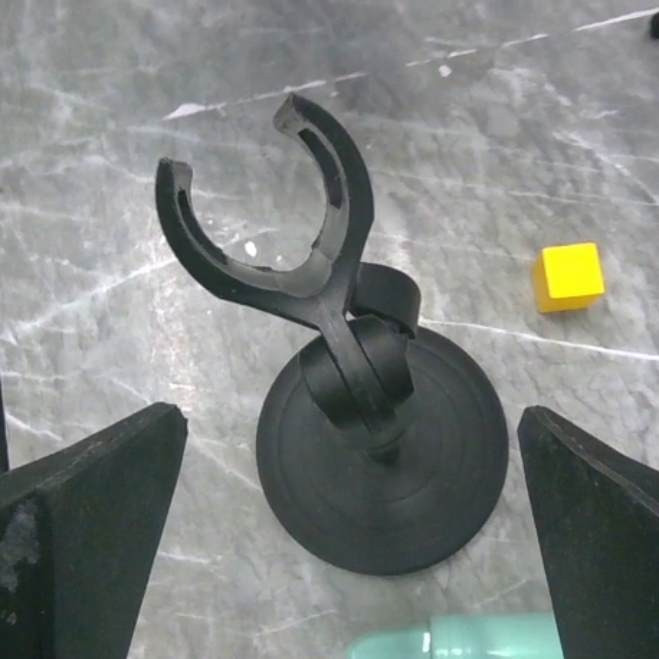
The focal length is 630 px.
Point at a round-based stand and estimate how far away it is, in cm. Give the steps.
Position in the image: (383, 517)
Opposite edges: (262, 485), (506, 429)
Apparent size = sqrt((506 - 262)^2 + (485 - 429)^2) = 250 px
Physical size: about 11.2 cm
Distance from the camera = focal length * physical size / apparent size = 630 * 11.2 / 250 = 28.2 cm
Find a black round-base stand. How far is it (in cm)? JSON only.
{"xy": [383, 428], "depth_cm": 11.8}
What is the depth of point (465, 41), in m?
0.340
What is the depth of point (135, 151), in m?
0.330
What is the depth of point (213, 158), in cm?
32.8
